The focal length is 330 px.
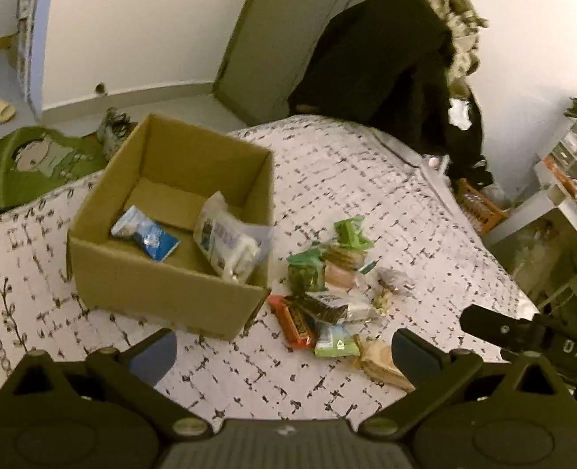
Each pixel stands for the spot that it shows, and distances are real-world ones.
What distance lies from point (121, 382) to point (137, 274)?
14.9 cm

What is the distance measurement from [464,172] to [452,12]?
0.42m

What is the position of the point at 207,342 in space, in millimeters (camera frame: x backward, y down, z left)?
(-275, 97, 72)

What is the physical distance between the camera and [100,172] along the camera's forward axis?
0.35m

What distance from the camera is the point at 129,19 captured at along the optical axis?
919 mm

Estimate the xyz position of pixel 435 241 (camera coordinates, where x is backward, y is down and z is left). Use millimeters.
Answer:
(-519, 9, -251)

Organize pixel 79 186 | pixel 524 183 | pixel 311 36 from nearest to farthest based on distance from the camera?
pixel 79 186 → pixel 524 183 → pixel 311 36

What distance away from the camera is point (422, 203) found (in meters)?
0.59

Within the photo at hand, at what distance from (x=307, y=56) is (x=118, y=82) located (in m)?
0.78

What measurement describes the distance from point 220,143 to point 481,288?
47.3 cm

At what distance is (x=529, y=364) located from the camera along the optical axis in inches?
2.72

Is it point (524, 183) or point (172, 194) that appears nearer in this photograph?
point (172, 194)

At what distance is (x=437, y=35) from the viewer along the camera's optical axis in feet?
1.66

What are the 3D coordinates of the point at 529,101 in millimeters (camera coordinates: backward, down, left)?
(-746, -429, -746)

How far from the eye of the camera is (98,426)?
0.05 meters

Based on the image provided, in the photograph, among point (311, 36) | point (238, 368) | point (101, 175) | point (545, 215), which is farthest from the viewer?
point (311, 36)

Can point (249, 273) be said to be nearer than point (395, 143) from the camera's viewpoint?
Yes

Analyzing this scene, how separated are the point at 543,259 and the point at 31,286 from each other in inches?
43.84

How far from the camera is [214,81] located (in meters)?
1.50

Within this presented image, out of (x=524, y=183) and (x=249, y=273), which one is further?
(x=524, y=183)

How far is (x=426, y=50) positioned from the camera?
532 millimetres

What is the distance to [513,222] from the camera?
24.78 inches

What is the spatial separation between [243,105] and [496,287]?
1.33 meters
